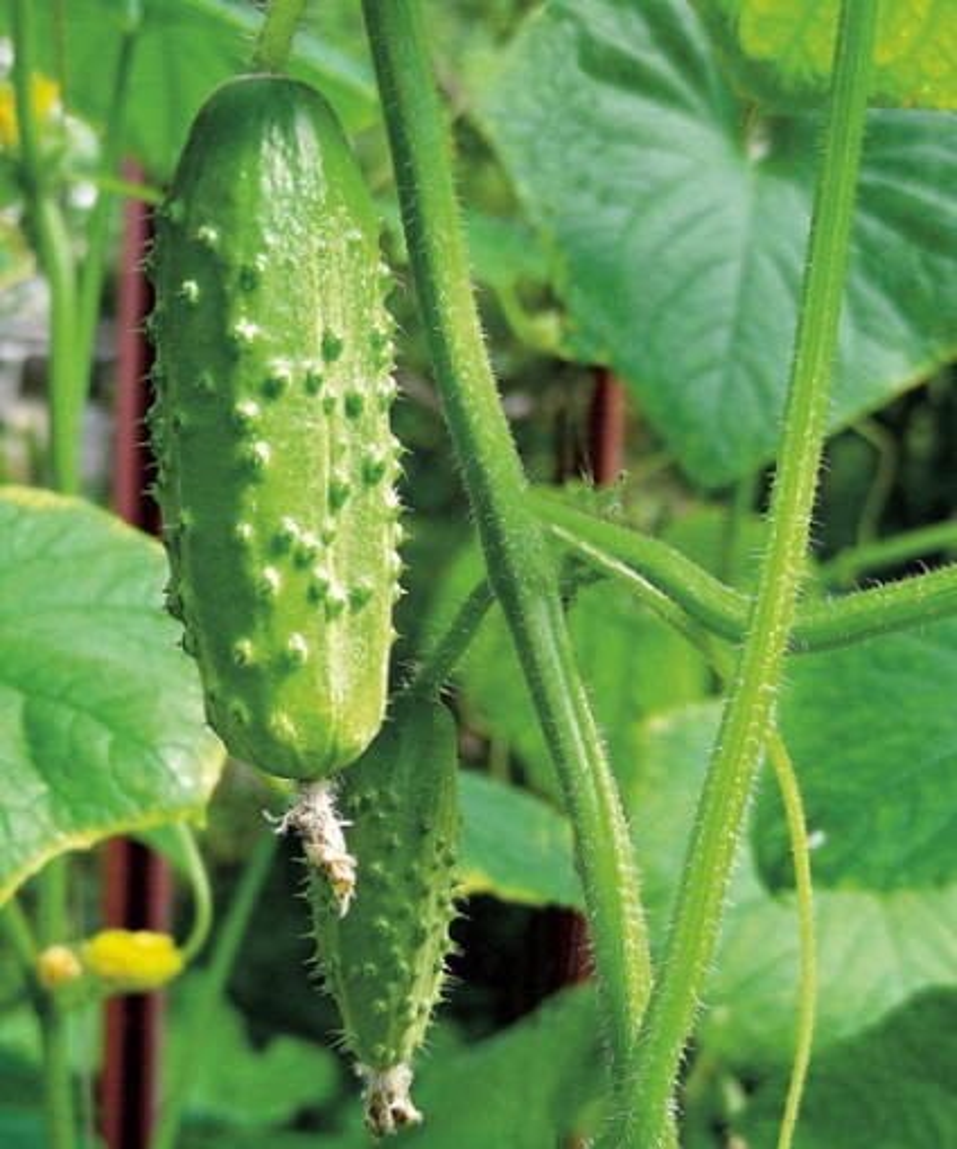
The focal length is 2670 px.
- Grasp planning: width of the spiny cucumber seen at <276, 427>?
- approx. 34 millimetres
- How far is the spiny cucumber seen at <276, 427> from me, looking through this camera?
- approx. 390 millimetres
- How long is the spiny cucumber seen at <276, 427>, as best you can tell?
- approx. 102 millimetres
